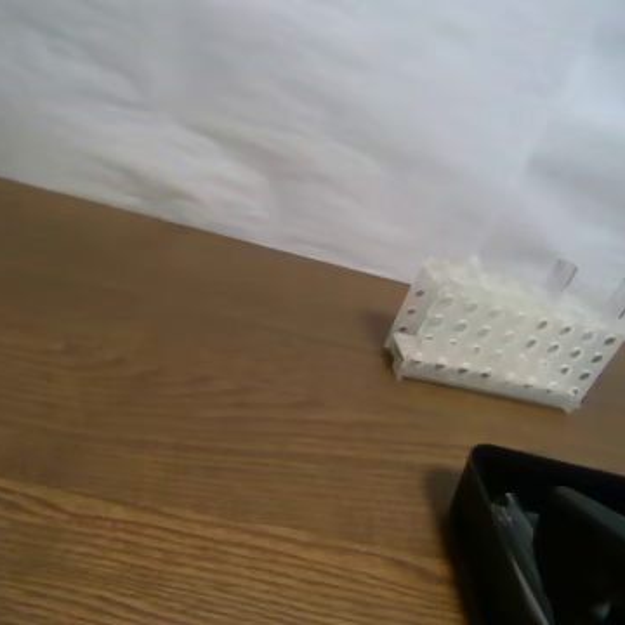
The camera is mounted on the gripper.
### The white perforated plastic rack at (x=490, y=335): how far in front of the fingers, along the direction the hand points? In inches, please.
It's 13.9 in.

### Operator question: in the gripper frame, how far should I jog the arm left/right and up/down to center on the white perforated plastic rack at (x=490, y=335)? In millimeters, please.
It's 173 mm right and 152 mm down.

